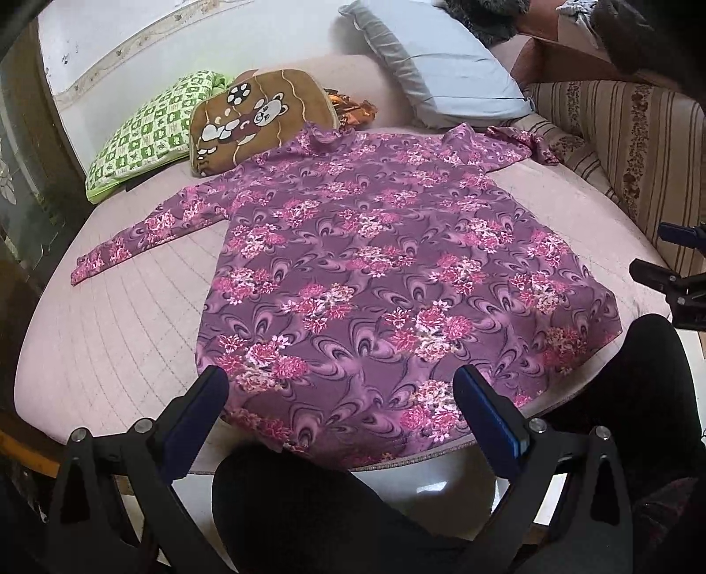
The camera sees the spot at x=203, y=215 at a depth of 38 cm.
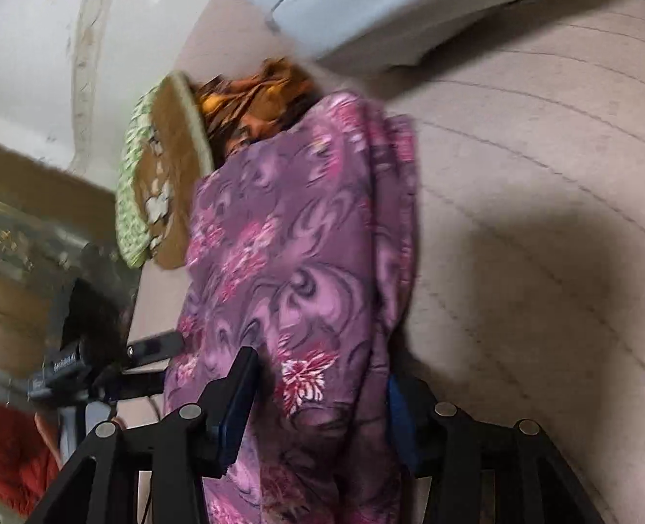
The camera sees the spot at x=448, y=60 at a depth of 16 cm.
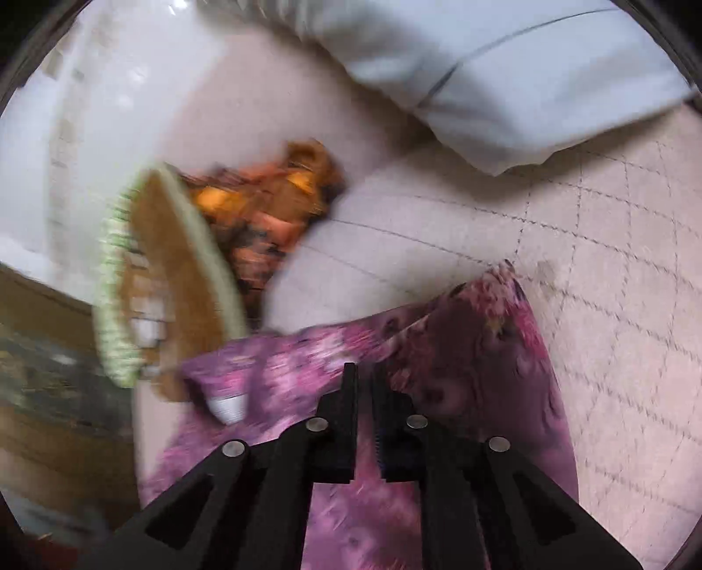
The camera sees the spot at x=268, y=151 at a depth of 23 cm.
